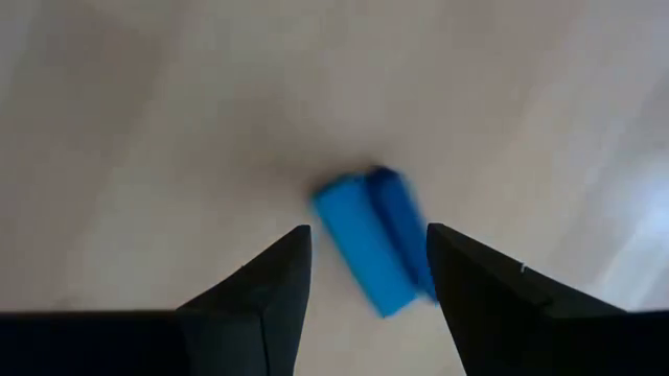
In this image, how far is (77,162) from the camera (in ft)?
0.468

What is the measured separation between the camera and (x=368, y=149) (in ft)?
0.557

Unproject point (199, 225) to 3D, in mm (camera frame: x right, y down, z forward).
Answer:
(-63, 17, 159)

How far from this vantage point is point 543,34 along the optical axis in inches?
6.98

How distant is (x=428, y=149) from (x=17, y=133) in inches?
7.16

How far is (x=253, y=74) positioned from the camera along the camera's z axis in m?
0.150

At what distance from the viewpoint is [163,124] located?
0.481ft

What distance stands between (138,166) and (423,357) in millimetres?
190

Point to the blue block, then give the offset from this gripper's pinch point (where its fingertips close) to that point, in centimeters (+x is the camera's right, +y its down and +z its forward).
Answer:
(372, 240), offset (0.8, 0.6, 5.3)

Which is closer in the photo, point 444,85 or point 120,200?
point 120,200

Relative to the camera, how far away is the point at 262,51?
0.149 m

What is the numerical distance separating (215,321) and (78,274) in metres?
0.150

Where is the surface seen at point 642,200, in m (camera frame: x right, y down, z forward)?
(0.201, 0.007, 0.217)

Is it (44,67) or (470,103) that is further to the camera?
(470,103)

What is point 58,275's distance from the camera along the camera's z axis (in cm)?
15.0

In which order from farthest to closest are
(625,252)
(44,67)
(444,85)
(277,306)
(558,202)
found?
(625,252) → (558,202) → (444,85) → (44,67) → (277,306)

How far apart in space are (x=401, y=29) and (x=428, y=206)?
0.296ft

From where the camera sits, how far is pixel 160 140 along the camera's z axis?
0.485ft
